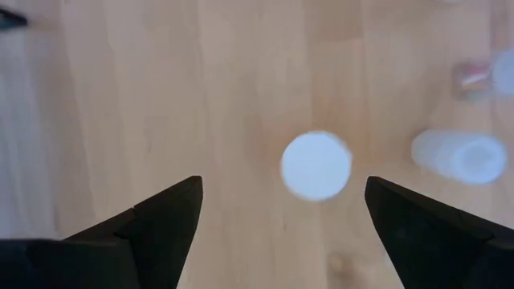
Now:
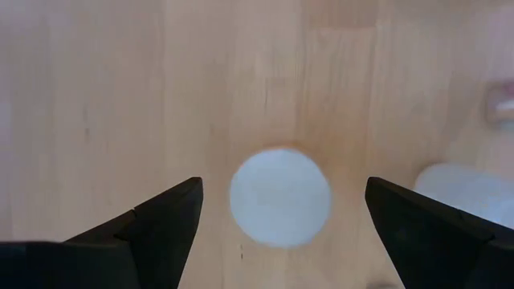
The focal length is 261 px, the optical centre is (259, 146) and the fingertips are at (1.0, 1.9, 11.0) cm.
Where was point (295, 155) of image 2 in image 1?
[321, 136]
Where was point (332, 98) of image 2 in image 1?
[338, 92]
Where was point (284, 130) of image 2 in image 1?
[305, 120]
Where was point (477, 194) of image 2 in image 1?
[457, 148]
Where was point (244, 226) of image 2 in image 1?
[301, 191]
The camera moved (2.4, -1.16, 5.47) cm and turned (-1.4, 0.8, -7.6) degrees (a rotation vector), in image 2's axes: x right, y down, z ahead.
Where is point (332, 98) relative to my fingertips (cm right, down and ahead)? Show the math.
In image 1: (338, 92)
Lens distortion: small
With the camera's turn undone = (338, 92) rotated by (1.4, -0.8, 7.6) degrees = (341, 96)
Disparity in x = 341 − 332 = 9 px, too small to triangulate
Depth ≈ 17.2 cm
Right of the camera = (x − centre x) × depth / focal length = (332 − 259) × 17.2 / 261 = 4.8 cm
Down from the camera = (y − centre y) × depth / focal length = (98 − 146) × 17.2 / 261 = -3.2 cm
From the fingertips = (right, down, depth) − fingertips = (4.8, -3.2, 17.2) − (1.0, 1.9, 11.0) = (3.8, -5.1, 6.2) cm
Is that point where the fingertips would close? no
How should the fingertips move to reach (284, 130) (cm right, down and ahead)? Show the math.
In image 1: (305, 120)
Lens distortion: small
With the camera's turn undone = (305, 120) rotated by (1.4, -0.8, 7.6) degrees = (305, 120)
Disparity in x = 305 − 284 = 21 px
Pixels from centre = 305 − 259 = 46 px
Depth = (focal length × move right − pixels from centre × move ahead) / disparity = (261 × 2.4 − 46 × 5.47) / 21 = (626.4 − 251.62) / 21 = 374.78 / 21 = 17.8 cm
Right of the camera = (x − centre x) × depth / focal length = (284 − 259) × 17.8 / 261 = 1.7 cm
Down from the camera = (y − centre y) × depth / focal length = (130 − 146) × 17.8 / 261 = -1.1 cm
From the fingertips = (right, down, depth) − fingertips = (1.7, -1.1, 17.8) − (1.0, 1.9, 11.0) = (0.7, -3.0, 6.8) cm
Is that point where the fingertips would close? no
